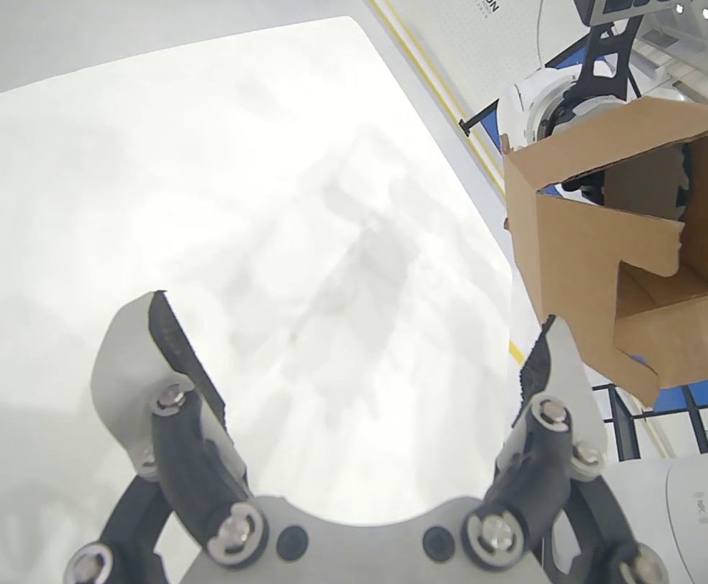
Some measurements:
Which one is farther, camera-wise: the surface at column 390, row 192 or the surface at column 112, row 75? The surface at column 390, row 192.
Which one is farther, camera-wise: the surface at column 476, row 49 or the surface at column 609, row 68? The surface at column 476, row 49.
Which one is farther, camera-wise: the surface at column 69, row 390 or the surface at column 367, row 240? The surface at column 367, row 240.
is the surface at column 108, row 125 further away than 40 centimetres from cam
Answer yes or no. No.
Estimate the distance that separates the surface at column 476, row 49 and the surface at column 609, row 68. 283.3 centimetres.
